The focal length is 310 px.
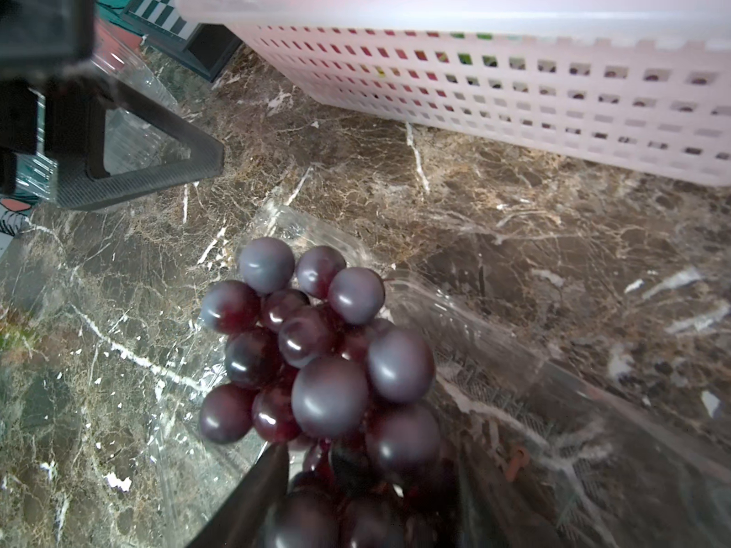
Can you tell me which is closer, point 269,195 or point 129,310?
point 269,195

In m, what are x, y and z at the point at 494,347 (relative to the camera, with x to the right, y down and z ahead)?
(0.068, 0.036, 0.160)

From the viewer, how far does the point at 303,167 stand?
0.855 ft

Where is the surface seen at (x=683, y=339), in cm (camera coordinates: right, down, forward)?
(13.8, 2.7, 13.0)

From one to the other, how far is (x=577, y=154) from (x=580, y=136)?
1.9 centimetres

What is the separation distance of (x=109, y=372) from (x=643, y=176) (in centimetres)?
41.8

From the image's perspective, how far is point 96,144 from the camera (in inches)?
5.86

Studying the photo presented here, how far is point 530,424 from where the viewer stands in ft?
0.469

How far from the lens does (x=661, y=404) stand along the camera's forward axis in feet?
0.416

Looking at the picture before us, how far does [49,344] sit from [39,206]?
0.858 ft

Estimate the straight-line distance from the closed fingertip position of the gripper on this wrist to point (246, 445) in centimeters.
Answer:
14.4

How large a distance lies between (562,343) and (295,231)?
0.188 meters

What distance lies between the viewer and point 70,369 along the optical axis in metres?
0.311

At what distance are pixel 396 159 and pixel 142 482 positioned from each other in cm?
29.1

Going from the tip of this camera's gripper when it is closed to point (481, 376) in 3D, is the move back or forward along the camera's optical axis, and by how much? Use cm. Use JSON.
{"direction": "forward", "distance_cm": 6.4}

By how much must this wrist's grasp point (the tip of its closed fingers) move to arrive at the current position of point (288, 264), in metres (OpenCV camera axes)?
(-0.029, -0.056, 0.015)

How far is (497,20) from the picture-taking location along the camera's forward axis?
0.090m

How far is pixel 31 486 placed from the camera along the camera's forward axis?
27.8cm

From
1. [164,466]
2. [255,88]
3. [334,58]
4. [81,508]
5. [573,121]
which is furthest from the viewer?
[255,88]

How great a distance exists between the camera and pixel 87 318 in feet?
1.065

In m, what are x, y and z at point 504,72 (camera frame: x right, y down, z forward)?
(0.057, -0.077, 0.127)

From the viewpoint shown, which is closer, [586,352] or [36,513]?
[586,352]

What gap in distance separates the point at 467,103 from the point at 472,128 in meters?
0.025

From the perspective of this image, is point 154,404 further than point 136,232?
No

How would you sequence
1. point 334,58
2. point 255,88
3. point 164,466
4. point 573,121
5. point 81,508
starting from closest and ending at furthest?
point 573,121 → point 334,58 → point 164,466 → point 81,508 → point 255,88

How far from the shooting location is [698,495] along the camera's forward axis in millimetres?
114

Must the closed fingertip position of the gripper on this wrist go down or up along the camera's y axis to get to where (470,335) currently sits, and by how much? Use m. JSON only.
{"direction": "up", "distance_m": 0.021}
